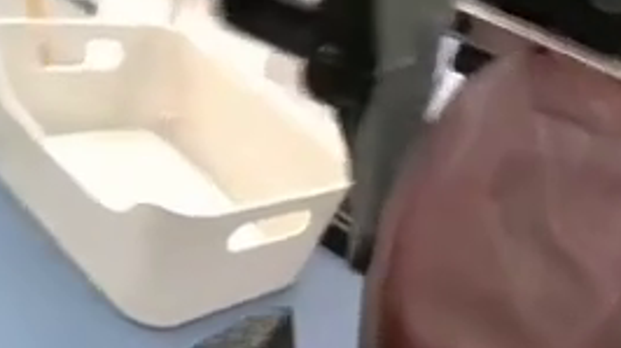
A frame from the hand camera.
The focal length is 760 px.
(1) depth of the point at [608, 237]
Roughly is fine.
Solution: roughly 0.10 m
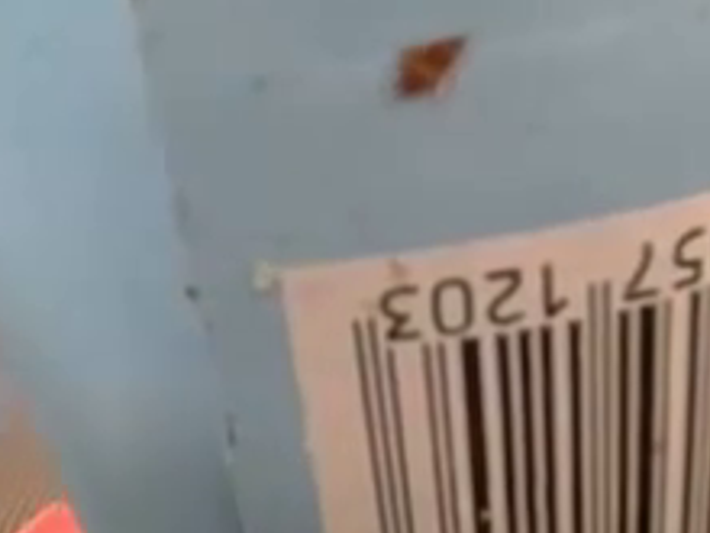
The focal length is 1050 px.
(2) depth of the point at [682, 256]
Roughly is fine.
Solution: roughly 0.05 m
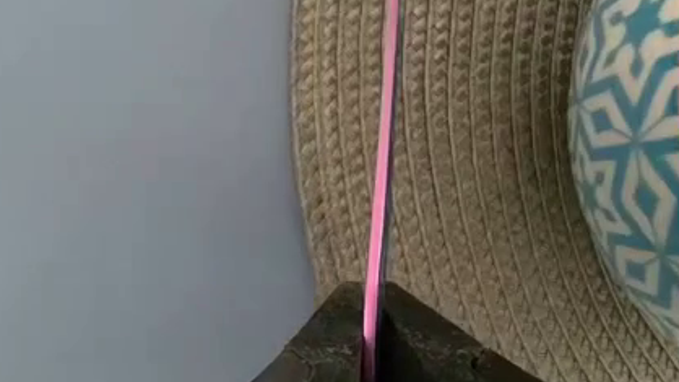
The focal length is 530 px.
(3) depth of the point at [398, 124]
Roughly is fine.
Solution: roughly 0.12 m
